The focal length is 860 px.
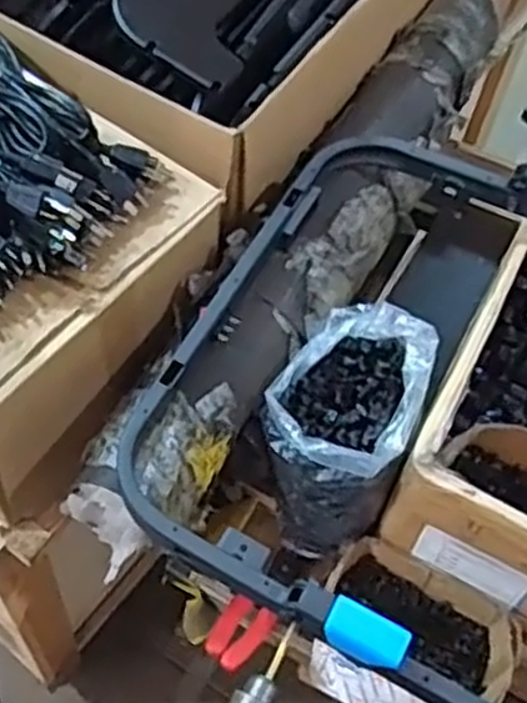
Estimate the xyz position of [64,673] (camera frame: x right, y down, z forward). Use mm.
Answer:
(-333, 536, 1418)

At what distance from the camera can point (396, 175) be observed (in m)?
0.979

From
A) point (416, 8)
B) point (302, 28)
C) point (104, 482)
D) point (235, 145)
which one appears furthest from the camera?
point (416, 8)

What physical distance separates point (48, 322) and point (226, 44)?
38.2 centimetres

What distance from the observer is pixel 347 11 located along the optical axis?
97.0cm

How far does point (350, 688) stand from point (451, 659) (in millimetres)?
109

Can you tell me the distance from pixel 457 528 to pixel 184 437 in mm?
253

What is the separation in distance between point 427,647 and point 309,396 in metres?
0.263

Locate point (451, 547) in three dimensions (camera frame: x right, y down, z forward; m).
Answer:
(0.169, 0.180, 0.835)

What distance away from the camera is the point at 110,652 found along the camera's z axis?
1.457m

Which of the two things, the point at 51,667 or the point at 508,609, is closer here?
the point at 508,609

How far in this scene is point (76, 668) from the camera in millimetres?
1438

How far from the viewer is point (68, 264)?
0.793 m

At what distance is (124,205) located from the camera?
0.818m

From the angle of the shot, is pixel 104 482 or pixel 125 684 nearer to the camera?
pixel 104 482

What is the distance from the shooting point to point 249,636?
2.779ft

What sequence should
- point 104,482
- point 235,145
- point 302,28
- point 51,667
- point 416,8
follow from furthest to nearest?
1. point 51,667
2. point 416,8
3. point 302,28
4. point 235,145
5. point 104,482

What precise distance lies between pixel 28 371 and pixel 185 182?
0.847 ft

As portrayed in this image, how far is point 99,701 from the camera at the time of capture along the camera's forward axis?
1.464m

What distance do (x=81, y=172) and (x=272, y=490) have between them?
1.204 feet

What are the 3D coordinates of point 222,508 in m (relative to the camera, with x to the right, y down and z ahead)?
(-0.047, 0.171, 0.950)

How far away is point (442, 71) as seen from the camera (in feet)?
3.514
